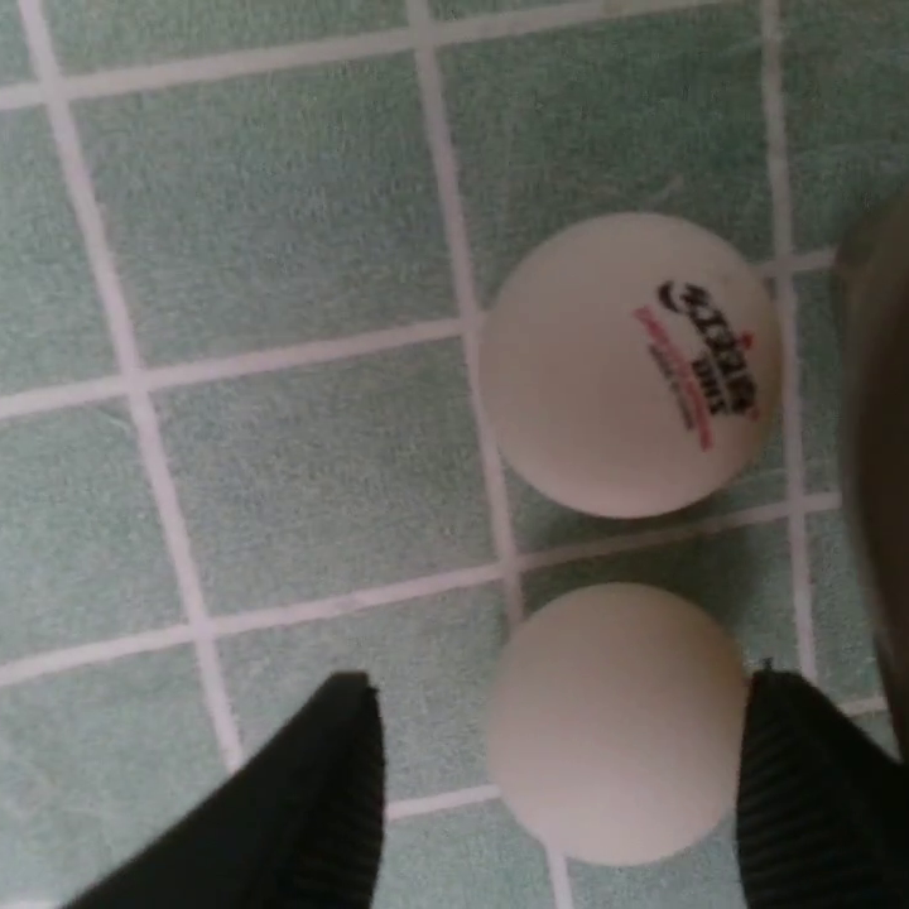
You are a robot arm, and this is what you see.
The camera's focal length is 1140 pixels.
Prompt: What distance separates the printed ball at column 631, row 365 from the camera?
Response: Around 13.1 cm.

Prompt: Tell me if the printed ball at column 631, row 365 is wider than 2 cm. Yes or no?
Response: yes

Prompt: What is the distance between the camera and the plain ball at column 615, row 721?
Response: Looks like 14.9 cm.

